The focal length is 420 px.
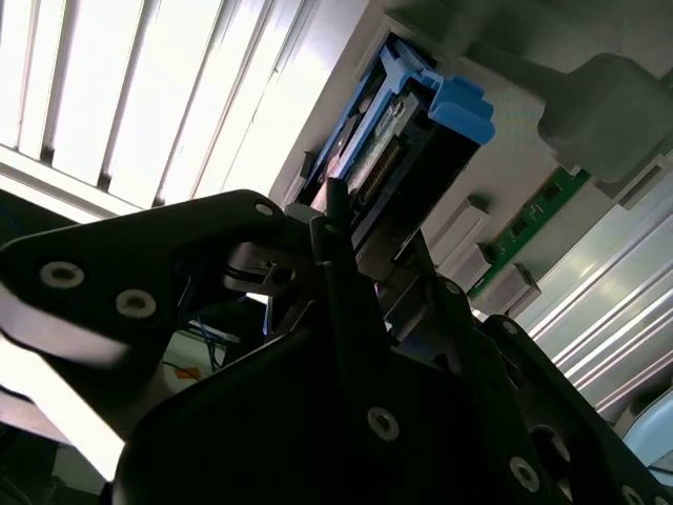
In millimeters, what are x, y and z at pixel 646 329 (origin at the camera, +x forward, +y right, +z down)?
(347, 262, 67)

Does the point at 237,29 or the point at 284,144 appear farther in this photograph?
the point at 284,144

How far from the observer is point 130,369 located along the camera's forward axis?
0.221 feet

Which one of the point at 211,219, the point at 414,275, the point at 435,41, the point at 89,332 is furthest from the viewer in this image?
the point at 435,41

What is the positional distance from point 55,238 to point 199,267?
0.102 feet

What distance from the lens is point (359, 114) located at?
0.644ft

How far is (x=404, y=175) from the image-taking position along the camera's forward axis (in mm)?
122

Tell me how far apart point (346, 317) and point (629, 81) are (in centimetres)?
10.2

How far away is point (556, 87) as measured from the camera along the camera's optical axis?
0.130m

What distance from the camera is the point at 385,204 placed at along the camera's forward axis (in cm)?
12.7

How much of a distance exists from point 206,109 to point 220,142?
22 mm

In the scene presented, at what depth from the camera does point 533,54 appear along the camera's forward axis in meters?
0.234

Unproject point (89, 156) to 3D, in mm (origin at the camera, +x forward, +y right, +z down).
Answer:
(286, -170, -65)

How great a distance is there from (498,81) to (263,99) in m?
0.142

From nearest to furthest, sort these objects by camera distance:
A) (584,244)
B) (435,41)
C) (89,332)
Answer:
1. (89,332)
2. (435,41)
3. (584,244)

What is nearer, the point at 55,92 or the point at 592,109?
the point at 592,109

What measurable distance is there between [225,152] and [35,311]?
23.3 cm

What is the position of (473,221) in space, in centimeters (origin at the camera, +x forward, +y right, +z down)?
(28.0, 9.3, -1.9)

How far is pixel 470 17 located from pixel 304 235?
0.604 feet

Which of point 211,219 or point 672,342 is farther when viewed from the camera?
point 672,342

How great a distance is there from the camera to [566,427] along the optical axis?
99mm

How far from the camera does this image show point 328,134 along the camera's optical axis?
26.3 cm

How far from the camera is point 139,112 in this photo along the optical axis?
0.880 feet
